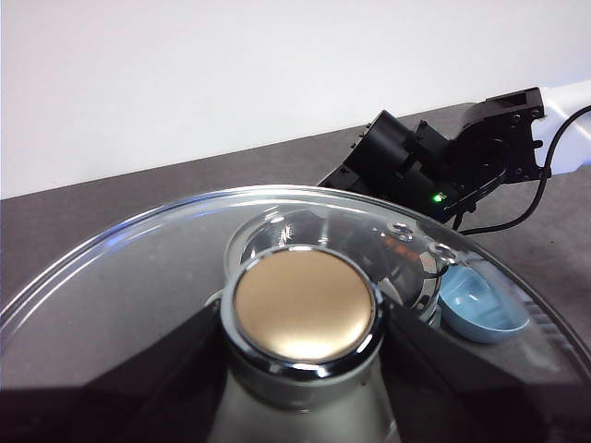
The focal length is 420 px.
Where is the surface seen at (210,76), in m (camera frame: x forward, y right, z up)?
(0.818, -0.179, 0.284)

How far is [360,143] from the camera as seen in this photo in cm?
39.0

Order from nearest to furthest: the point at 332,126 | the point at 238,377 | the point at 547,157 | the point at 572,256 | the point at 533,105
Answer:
the point at 238,377
the point at 533,105
the point at 547,157
the point at 572,256
the point at 332,126

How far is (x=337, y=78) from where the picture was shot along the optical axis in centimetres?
94.8

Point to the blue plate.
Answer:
[480,303]

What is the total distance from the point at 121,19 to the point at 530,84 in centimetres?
113.3

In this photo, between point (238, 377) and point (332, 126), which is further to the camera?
point (332, 126)

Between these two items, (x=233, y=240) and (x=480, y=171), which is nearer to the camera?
(x=233, y=240)

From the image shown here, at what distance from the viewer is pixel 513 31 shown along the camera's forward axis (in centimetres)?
110.0

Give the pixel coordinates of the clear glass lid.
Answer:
[130, 287]

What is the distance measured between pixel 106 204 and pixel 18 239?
0.481ft

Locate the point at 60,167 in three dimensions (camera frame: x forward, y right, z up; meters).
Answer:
(0.784, -0.450, 0.102)

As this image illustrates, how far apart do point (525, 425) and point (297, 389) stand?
4.9 cm

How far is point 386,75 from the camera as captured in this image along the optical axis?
3.281ft

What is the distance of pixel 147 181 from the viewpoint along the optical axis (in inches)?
32.60

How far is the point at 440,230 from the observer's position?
0.618 feet

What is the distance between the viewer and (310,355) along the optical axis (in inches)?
3.61

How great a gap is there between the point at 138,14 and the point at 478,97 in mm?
910

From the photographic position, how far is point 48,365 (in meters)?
0.15
